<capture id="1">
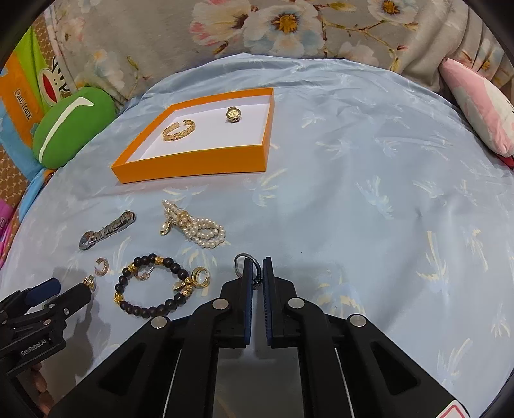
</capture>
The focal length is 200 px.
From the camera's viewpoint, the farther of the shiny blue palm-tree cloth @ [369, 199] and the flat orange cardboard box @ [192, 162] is the flat orange cardboard box.
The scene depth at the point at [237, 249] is 143 millimetres.
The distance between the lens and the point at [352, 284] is 114 millimetres.
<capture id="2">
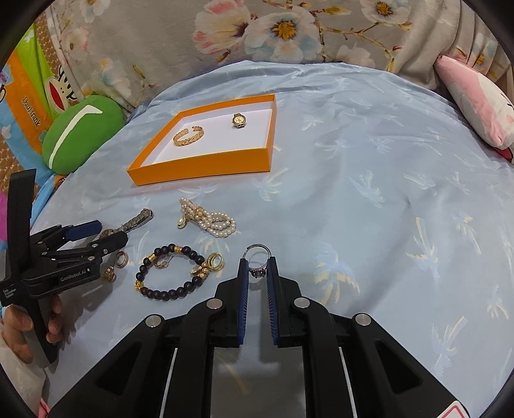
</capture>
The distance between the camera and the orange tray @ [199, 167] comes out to 223 millimetres.
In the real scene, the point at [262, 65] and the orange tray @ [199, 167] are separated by 386 millimetres, point to point.
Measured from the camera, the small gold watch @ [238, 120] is 308 millimetres away.
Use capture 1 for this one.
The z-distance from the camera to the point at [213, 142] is 253 millimetres.
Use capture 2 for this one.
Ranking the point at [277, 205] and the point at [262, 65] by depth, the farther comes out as the point at [262, 65].
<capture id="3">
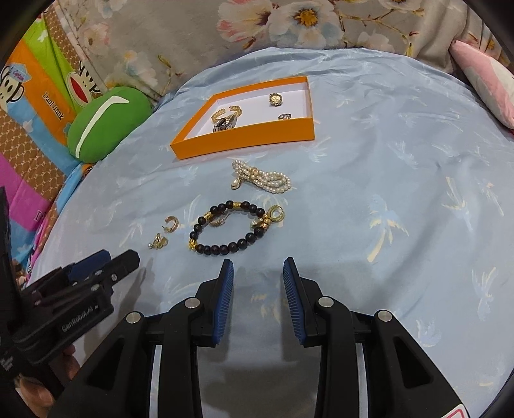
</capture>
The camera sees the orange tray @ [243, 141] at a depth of 243 millimetres.
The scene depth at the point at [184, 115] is 445 millimetres.
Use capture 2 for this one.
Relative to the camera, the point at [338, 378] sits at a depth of 40 millimetres.
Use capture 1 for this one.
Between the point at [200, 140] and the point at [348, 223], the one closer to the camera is the point at [348, 223].
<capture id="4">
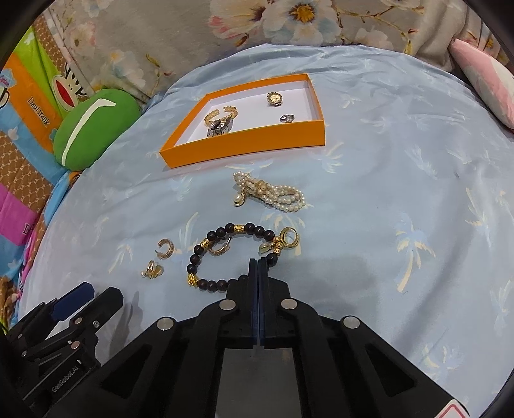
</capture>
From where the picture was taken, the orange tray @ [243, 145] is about 211 millimetres away.
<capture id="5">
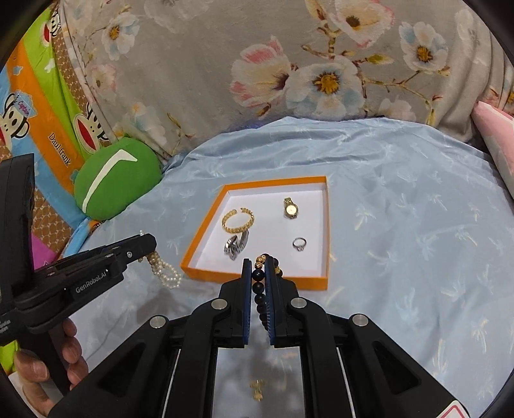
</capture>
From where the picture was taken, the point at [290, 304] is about 77 millimetres away.
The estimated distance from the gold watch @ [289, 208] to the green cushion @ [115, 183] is 573 millimetres.
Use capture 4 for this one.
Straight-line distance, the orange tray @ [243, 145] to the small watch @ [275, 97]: 142 millimetres.
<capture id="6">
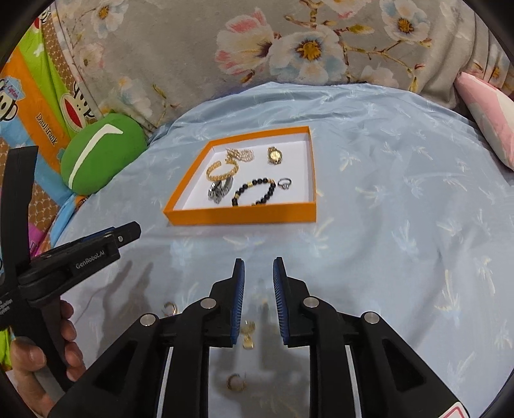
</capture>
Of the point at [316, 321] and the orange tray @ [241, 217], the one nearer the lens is the point at [316, 321].
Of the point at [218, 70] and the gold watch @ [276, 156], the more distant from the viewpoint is the point at [218, 70].
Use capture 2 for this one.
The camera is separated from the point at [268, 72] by 410 millimetres.
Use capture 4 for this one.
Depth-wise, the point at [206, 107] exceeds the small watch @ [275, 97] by 63 millimetres.
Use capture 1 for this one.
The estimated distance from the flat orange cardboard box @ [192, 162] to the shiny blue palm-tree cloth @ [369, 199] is 174 millimetres.
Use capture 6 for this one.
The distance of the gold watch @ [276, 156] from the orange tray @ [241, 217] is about 139 millimetres.
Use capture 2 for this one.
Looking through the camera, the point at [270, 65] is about 410 millimetres away.
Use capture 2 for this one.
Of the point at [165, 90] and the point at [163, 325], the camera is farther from the point at [165, 90].
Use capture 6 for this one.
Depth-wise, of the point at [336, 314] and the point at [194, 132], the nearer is the point at [336, 314].
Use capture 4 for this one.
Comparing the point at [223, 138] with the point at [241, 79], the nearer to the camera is the point at [223, 138].
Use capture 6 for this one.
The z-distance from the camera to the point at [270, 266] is 196 millimetres.
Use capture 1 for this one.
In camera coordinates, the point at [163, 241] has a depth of 156 millimetres.
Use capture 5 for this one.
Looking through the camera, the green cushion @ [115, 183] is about 534 millimetres away.
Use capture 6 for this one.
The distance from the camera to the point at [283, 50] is 395 millimetres.
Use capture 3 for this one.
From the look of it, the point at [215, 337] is 62 millimetres from the camera.
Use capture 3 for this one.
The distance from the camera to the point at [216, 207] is 184 millimetres.
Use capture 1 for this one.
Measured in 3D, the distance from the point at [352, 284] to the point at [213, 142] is 234 millimetres.
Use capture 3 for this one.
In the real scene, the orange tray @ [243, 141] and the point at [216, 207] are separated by 107 millimetres, point to point.
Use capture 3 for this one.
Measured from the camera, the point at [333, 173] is 180 millimetres away.
